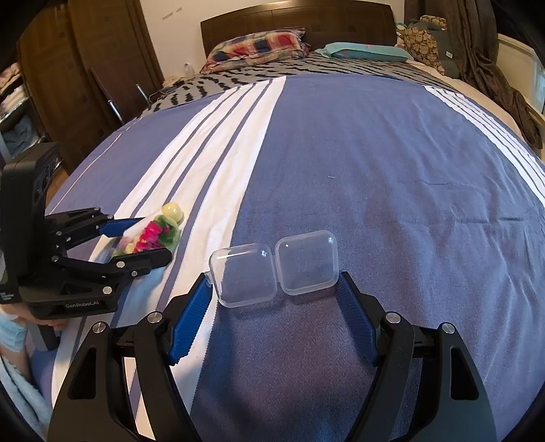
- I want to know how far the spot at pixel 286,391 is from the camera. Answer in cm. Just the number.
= 8.3
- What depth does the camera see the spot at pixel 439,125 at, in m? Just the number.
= 0.249
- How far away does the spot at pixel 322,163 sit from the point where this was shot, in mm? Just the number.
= 203
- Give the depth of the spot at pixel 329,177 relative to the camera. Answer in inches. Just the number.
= 7.3
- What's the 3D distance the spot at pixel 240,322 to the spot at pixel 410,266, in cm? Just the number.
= 11.3
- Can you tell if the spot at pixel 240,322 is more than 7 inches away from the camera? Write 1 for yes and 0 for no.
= 0
